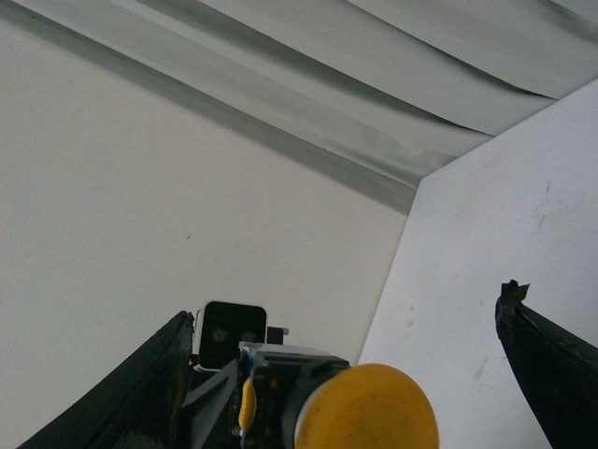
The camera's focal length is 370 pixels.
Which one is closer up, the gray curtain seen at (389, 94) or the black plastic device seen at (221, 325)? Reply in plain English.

It looks like the black plastic device is nearer.

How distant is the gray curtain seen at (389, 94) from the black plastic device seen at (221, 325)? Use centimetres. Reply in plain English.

Straight line: 47.2 centimetres.

